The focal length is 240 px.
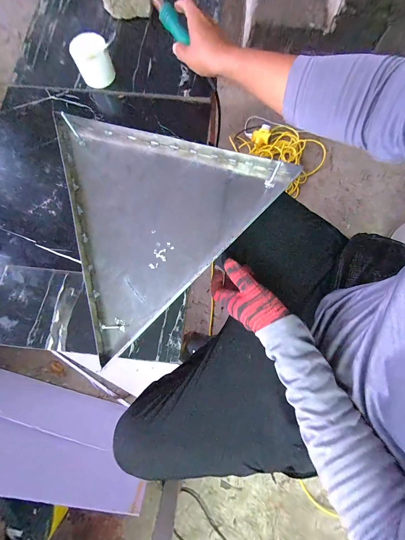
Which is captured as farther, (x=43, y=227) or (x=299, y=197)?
(x=299, y=197)

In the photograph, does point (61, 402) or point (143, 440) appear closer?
point (143, 440)

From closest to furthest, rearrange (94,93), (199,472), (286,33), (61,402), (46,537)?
1. (199,472)
2. (94,93)
3. (46,537)
4. (61,402)
5. (286,33)

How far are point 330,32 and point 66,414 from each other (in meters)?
2.03

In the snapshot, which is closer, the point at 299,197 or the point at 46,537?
the point at 46,537

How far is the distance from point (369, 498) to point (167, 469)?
0.916 ft

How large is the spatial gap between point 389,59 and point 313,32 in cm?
133.1

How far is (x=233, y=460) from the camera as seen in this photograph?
387 millimetres

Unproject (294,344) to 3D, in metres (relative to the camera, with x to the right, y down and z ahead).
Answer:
(0.122, 0.098, 0.311)

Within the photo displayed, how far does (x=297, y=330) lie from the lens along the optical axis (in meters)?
0.32

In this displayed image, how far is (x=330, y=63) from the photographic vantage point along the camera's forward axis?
0.32 meters

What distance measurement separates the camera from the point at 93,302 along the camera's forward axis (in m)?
0.38

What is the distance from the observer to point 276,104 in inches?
15.02

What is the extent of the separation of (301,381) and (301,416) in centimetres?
4.5

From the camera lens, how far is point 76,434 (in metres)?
0.75

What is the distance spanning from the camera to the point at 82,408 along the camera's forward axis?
841mm

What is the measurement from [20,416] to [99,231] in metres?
0.75

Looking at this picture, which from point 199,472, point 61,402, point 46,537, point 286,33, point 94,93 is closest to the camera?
point 199,472

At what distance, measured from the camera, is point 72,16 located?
508 mm

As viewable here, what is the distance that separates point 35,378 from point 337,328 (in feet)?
3.43

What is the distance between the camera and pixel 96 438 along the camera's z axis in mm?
754

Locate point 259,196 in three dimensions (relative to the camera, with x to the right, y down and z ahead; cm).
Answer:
(10.4, -13.4, 42.9)

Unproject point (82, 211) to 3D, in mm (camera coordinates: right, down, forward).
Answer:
(-211, -104, 417)
